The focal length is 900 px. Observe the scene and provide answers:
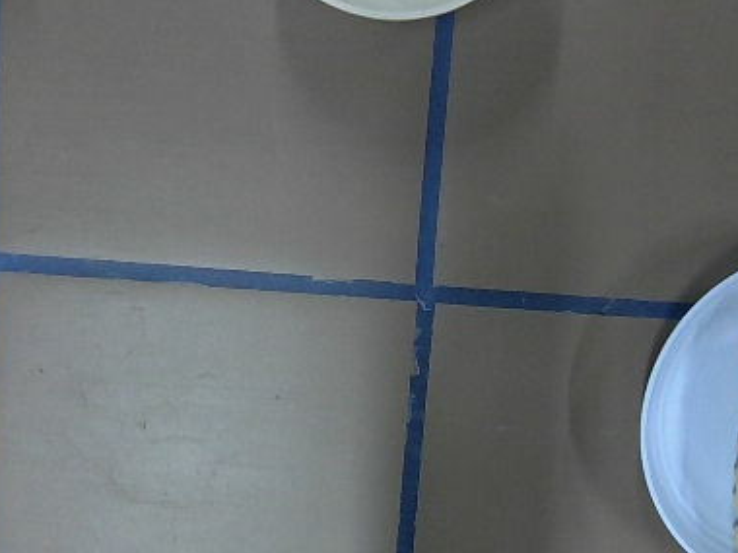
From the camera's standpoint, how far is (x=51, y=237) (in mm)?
498

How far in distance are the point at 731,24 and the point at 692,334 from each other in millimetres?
173

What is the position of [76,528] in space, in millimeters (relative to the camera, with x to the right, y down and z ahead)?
(-166, 143, 507)

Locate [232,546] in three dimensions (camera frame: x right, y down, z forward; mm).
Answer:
(-79, 155, 510)

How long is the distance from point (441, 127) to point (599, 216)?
0.102 meters

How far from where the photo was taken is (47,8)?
1.611 feet

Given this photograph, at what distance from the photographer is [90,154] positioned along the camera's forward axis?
496 mm

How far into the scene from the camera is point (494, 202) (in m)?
0.504

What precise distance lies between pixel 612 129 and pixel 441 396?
6.98 inches

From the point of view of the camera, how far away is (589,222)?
1.663ft

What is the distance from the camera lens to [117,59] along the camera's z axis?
49.3 centimetres

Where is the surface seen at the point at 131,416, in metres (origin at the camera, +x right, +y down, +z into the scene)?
(-0.133, 0.079, 0.504)

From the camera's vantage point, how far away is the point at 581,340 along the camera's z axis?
1.675 feet

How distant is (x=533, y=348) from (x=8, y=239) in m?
0.296

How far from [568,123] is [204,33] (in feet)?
0.666

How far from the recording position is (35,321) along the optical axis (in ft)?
1.640

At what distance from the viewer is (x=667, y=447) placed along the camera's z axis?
50.8cm

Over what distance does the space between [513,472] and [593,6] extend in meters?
0.264
